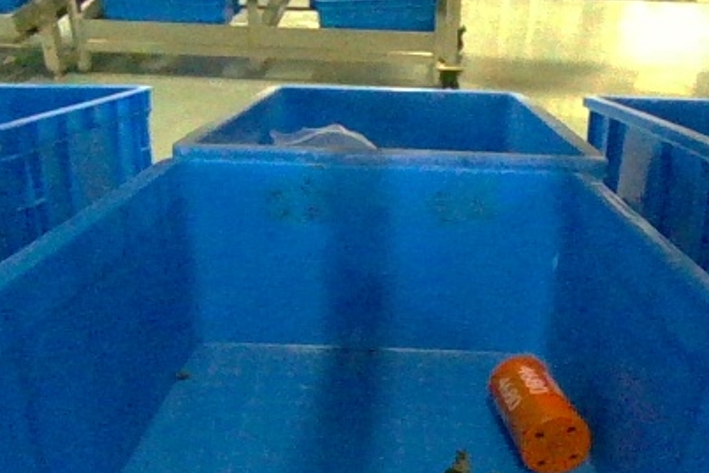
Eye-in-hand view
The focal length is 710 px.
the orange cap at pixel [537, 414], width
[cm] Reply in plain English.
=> The real-world width of the orange cap at pixel [537, 414] is close to 4.3 centimetres.
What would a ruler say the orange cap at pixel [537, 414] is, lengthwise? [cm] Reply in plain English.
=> The overall length of the orange cap at pixel [537, 414] works out to 8.4 centimetres.
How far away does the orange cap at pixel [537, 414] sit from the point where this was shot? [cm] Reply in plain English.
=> The camera sees the orange cap at pixel [537, 414] at a depth of 43.4 centimetres.
